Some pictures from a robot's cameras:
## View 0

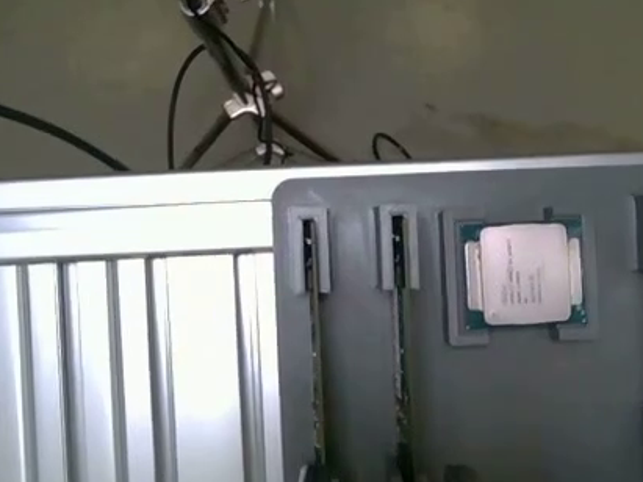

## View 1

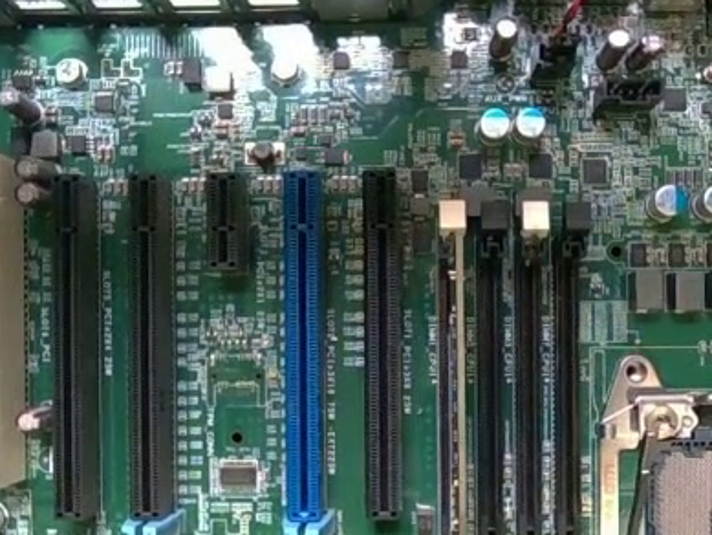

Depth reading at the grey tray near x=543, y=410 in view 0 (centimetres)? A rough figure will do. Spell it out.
twenty-seven centimetres
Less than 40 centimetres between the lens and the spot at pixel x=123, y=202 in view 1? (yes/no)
yes
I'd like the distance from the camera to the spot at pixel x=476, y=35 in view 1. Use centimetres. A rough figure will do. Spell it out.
twenty centimetres
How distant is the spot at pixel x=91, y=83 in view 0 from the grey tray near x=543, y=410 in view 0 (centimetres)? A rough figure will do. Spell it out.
one hundred eight centimetres
